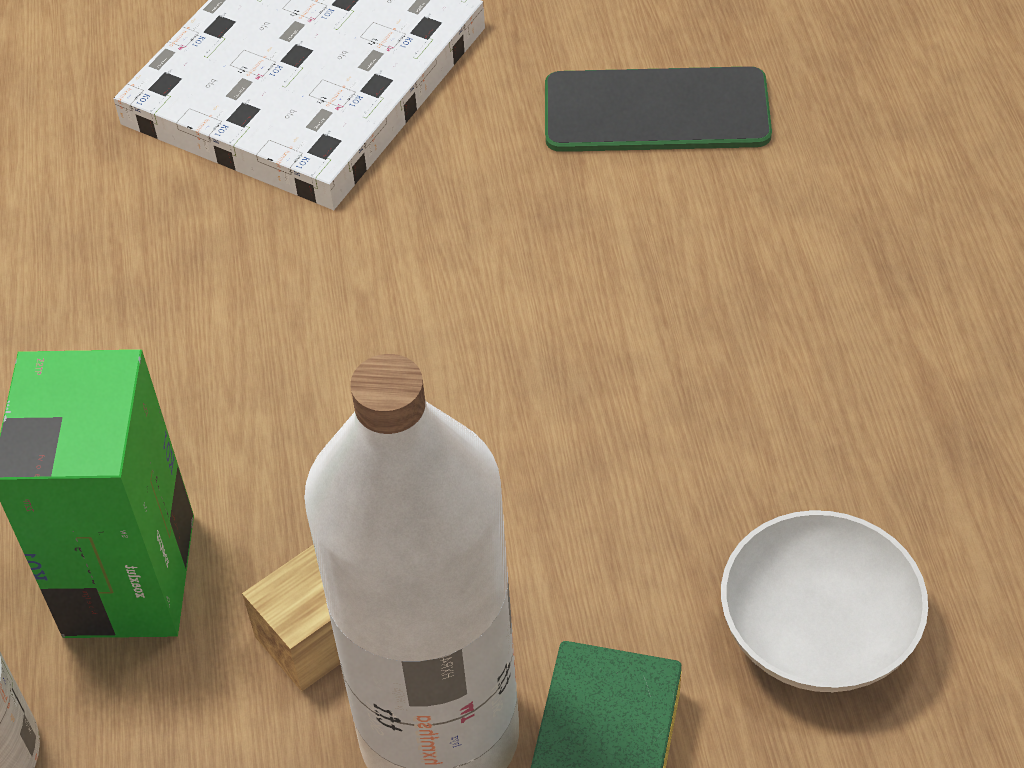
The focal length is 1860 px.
Which is at less depth: the bottle at pixel (416, 577) or the phone at pixel (657, 109)? Format: JSON

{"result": "bottle"}

what's the real distance the phone at pixel (657, 109) to the box at pixel (298, 84)
(Unit: mm) A rough figure will do. Format: JSON

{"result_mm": 250}

Depth estimate for the bowl at pixel (824, 600), please. (Unit: mm) A rough figure will do. Format: JSON

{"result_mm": 1052}

So how far away from us is point (79, 175) in this picture in mm? A rough figure will do. Format: JSON

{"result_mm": 1286}

How do point (591, 507) and the box at pixel (298, 84) compare, which is closer to the camera? Format: JSON

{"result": "point (591, 507)"}

Camera distance of point (156, 355) in mm? A rough figure will do. Format: JSON

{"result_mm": 1185}

distance camera point (72, 343)
(Unit: mm) A rough figure will do. Format: JSON

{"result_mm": 1194}

Can you tell if point (482, 750) is closer to the camera than point (448, 39)? Format: JSON

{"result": true}

